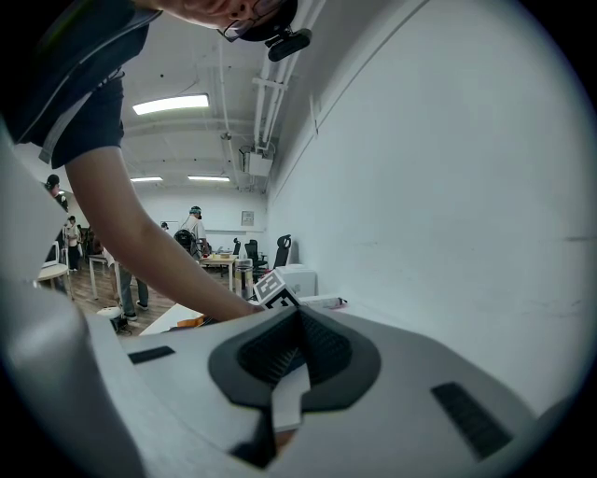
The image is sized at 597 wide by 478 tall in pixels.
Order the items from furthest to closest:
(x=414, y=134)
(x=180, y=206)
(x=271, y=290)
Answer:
(x=180, y=206) → (x=414, y=134) → (x=271, y=290)

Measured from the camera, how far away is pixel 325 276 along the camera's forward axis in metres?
1.03

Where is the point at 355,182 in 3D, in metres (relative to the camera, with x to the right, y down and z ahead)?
(0.307, -0.309, 0.706)

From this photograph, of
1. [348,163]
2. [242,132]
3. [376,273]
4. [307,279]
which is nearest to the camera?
[376,273]

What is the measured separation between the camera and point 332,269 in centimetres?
94.0

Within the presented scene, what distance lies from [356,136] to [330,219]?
1.796 feet

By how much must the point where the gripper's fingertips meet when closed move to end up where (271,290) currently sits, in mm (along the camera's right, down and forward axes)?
(-47, 49, 162)

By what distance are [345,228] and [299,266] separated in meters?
0.57

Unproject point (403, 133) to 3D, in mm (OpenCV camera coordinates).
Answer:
(409, -414, 401)

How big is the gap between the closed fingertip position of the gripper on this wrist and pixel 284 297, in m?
0.17

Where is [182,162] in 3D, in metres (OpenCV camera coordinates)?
(-3.478, -2.282, 3.183)

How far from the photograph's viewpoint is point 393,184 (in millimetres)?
489

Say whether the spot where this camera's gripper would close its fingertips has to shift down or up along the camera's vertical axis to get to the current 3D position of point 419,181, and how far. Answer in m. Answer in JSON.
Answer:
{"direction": "up", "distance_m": 0.254}

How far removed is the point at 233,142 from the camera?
8.761 feet

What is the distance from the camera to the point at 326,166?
100.9cm

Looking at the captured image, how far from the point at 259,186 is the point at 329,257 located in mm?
4493

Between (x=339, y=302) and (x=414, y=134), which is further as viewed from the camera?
(x=339, y=302)

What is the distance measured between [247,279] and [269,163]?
3.08 metres

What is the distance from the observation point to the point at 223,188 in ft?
14.63

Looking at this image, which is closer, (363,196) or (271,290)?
(271,290)

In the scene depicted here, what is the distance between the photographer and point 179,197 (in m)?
3.98

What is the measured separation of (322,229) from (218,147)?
363.2cm

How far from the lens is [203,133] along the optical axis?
2362 mm

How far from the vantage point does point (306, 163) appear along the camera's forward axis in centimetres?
140.8

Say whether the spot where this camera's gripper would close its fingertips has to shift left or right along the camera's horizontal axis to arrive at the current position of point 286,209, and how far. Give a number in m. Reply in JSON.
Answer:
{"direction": "left", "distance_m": 0.187}

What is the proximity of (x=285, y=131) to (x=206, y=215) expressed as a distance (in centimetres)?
376.4

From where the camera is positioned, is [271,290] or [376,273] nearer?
[271,290]
